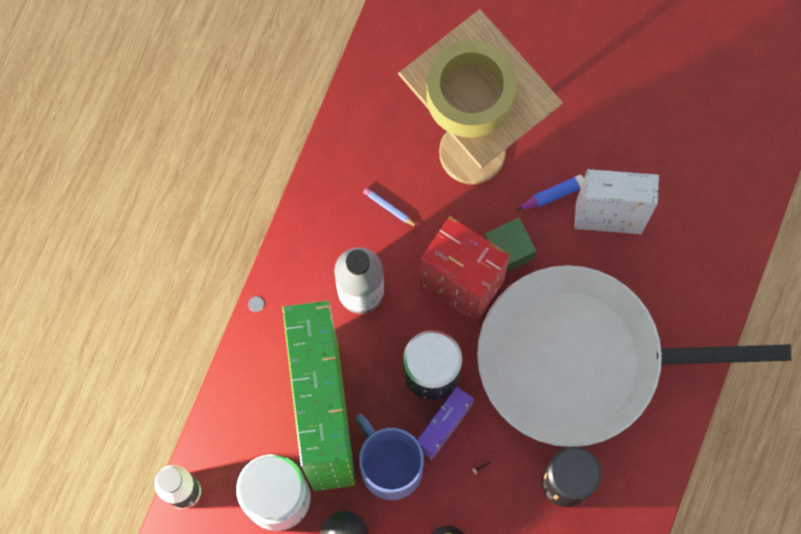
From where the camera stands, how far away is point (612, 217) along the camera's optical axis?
2.33 m

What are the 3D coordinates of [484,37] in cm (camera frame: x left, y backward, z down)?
(-10.3, -217.3, -28.0)

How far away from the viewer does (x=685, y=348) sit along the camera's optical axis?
232.1 cm

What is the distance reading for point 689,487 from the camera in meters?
3.02

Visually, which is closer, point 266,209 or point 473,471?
point 473,471

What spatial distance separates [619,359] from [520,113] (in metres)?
0.40

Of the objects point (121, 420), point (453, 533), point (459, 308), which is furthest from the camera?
point (121, 420)

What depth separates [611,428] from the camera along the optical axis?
231.3cm

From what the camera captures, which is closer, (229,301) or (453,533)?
(453,533)

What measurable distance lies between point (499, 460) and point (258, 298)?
388 millimetres

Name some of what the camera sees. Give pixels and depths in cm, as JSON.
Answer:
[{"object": "pan", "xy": [581, 355], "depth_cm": 236.2}]

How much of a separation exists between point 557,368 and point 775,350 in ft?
0.93

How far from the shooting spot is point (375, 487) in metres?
2.23

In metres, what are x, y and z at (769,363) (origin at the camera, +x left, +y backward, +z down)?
(-0.637, -3.068, 0.166)

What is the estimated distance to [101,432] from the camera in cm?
304.6

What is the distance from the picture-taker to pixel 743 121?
2438mm

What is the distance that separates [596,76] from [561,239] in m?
0.24

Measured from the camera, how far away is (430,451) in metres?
2.27
